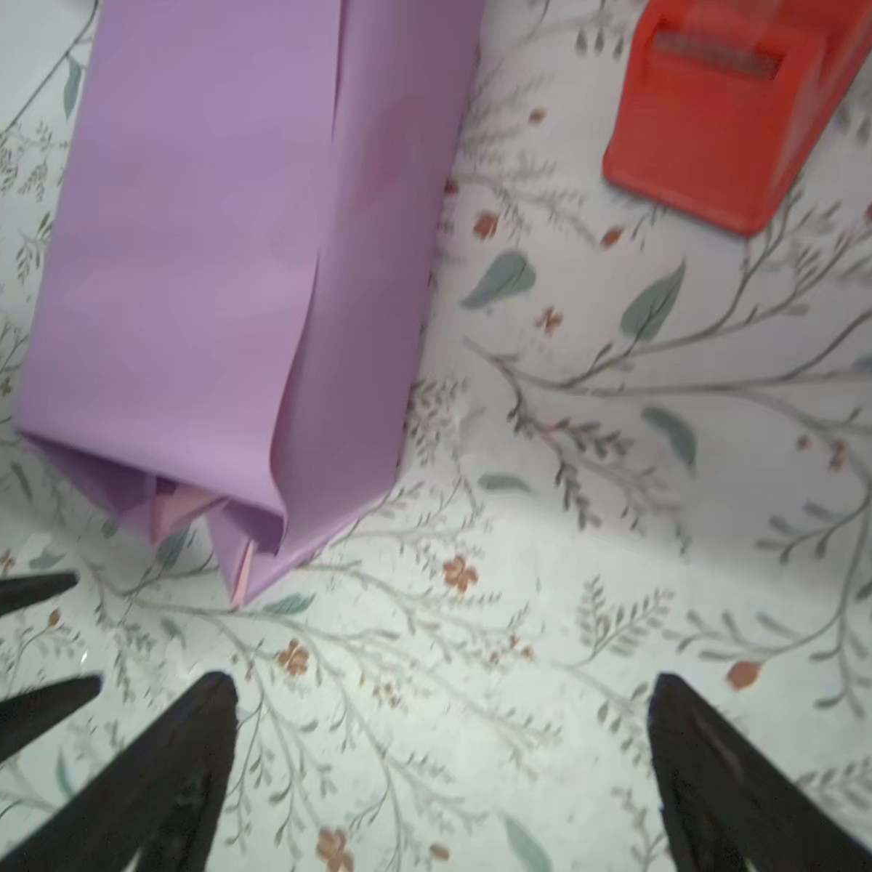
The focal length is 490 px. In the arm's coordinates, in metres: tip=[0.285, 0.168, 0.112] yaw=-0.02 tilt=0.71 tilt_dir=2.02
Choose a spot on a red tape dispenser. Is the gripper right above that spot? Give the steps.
Red tape dispenser: pixel (740, 70)
Where the gripper would land: (539, 607)
Gap right in the image ≈ 0.066 m
Gap up in the image ≈ 0.136 m
Image right, in the arm's axes = (cos(yaw), sin(yaw)) = (cos(-0.02), sin(-0.02)) = (1.000, -0.020)
Image up, in the arm's axes = (-sin(yaw), cos(yaw)) = (0.020, 1.000)
Move = gap right * image right + gap up * image up = 0.066 * (1.000, -0.020) + 0.136 * (0.020, 1.000) = (0.069, 0.135) m
Target = tip + move = (0.285, 0.168) + (0.069, 0.135) = (0.354, 0.303) m
Length of the move = sqrt(0.069^2 + 0.135^2) = 0.152 m
Lined up (within 0.02 m)? 0.152 >= 0.02, so no
